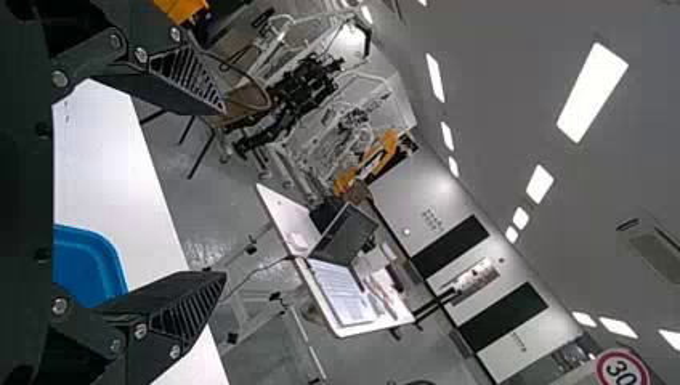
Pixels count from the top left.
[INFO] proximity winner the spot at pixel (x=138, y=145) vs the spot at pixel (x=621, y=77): the spot at pixel (x=138, y=145)
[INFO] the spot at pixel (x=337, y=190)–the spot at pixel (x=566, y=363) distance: 6.24 m
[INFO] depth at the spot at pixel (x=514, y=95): 3.80 m
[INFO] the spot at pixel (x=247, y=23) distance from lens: 4.59 m
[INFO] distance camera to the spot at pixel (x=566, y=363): 7.43 m
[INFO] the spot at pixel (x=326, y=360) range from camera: 2.39 m
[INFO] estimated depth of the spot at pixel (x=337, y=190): 6.48 m
